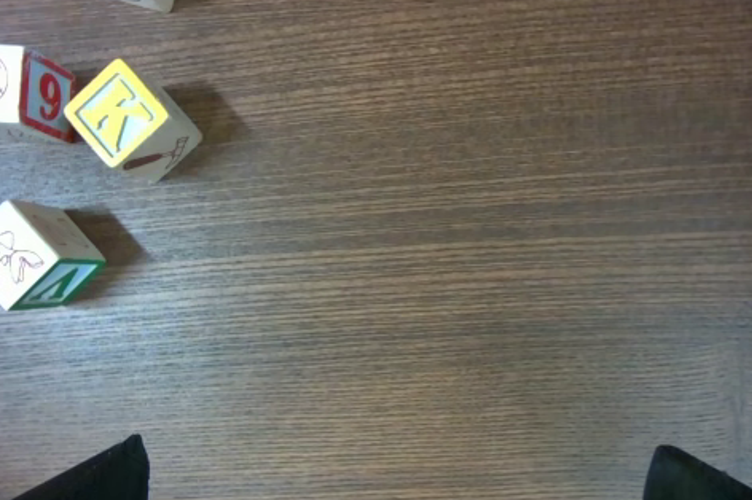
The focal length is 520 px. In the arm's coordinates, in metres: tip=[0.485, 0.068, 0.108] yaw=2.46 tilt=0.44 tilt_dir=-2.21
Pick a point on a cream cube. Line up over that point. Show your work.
Cream cube: at (7, 88)
Spot straight below the gripper: (403, 369)
Gap right in the image ≈ -0.147 m
Gap up in the image ≈ 0.107 m
Image right, in the arm's axes = (cos(yaw), sin(yaw)) = (cos(2.46), sin(2.46)) = (-0.777, 0.630)
Image up, in the arm's axes = (-sin(yaw), cos(yaw)) = (-0.630, -0.777)
Move = gap right × image right + gap up × image up = -0.147 × (-0.777, 0.630) + 0.107 × (-0.630, -0.777) = (0.047, -0.176) m
New position = tip + move = (0.485, 0.068) + (0.047, -0.176) = (0.532, -0.108) m
Distance to move = √(0.047² + (-0.176)²) = 0.182 m
Lined up already (within 0.02 m)? 0.182 ≥ 0.02, so no
